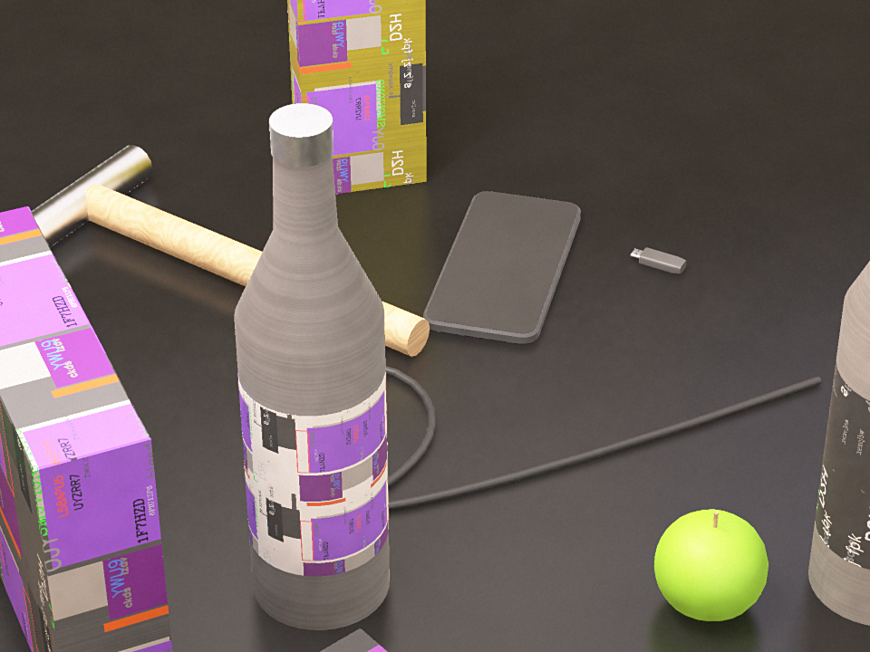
depth from camera for point (437, 9)
Report lengths in centimeters. Number only.
178
Range to the plug seen at (660, 260) in centimeters? Number only.
150
The plug seen at (660, 260) and the bottle seen at (313, 397): distance in centimeters? Number only.
42
Depth estimate for the bottle seen at (313, 397), please. Report lengths in centimeters. Number only.
114
camera to the phone seen at (503, 268) distance pls
Report lengths in centimeters. Number only.
149
